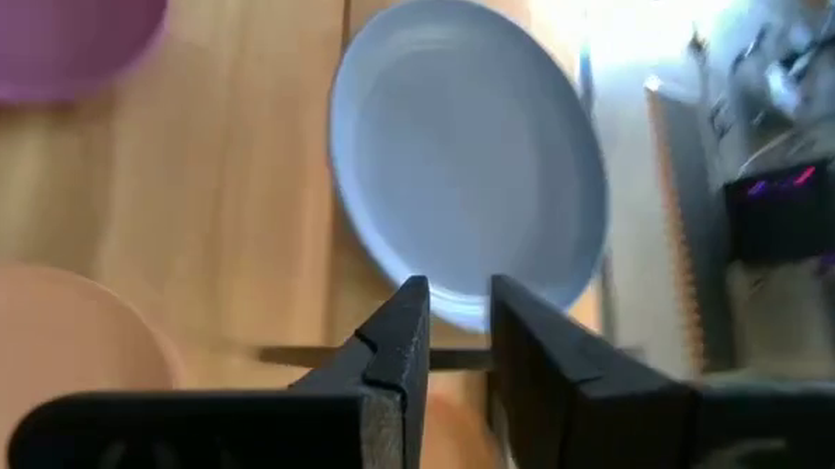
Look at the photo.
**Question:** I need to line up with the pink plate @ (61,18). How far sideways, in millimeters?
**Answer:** left: 264

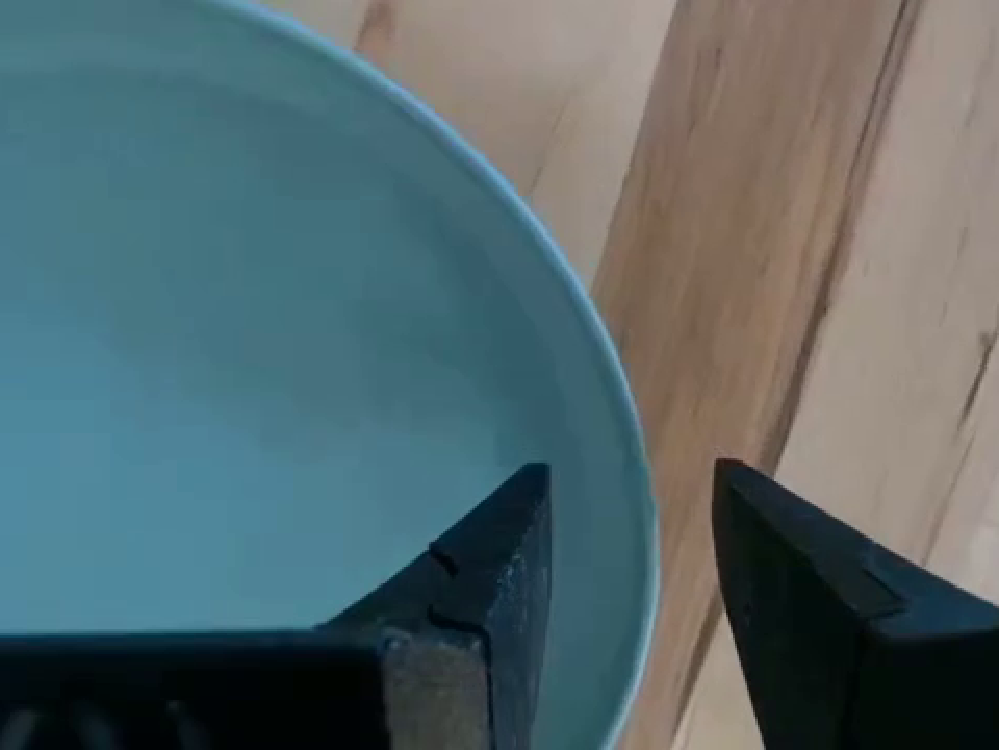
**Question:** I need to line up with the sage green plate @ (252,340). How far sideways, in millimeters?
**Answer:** left: 69

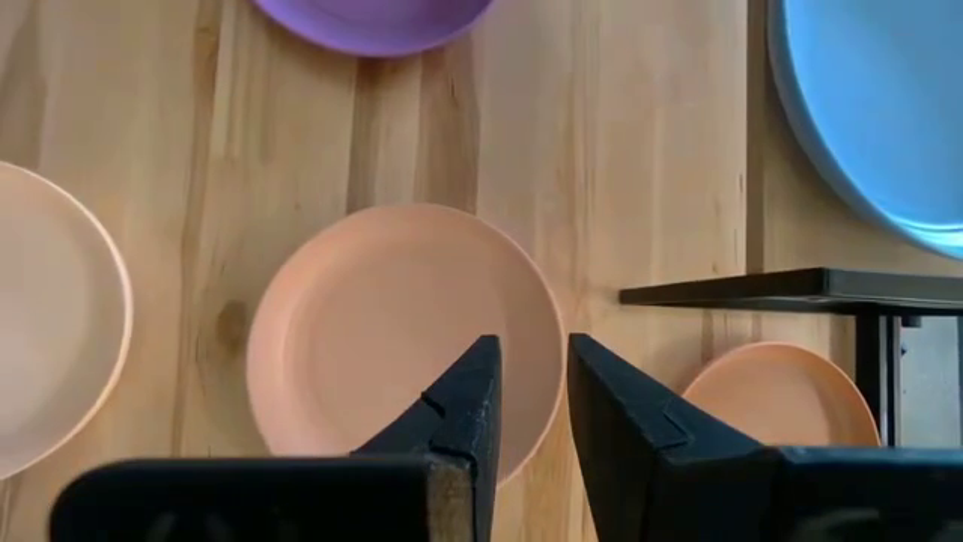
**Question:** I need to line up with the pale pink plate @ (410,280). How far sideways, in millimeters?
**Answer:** left: 65

